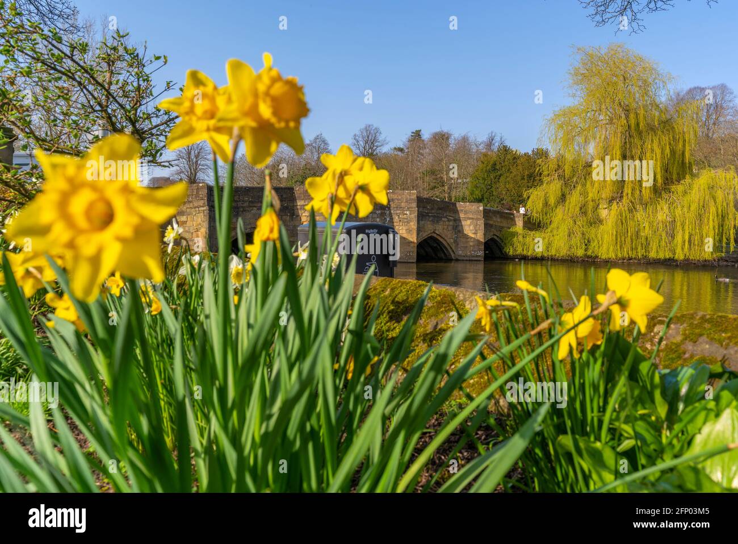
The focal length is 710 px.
**Question:** Depth to the yellow daffodil at (98, 216), please.
**Answer:** 396mm

**Question:** How far from the yellow daffodil at (98, 216) is the spot at (70, 129)?
**Answer:** 229mm

**Question:** Could you estimate how far the spot at (114, 246) is from the camera?
**Answer:** 395mm

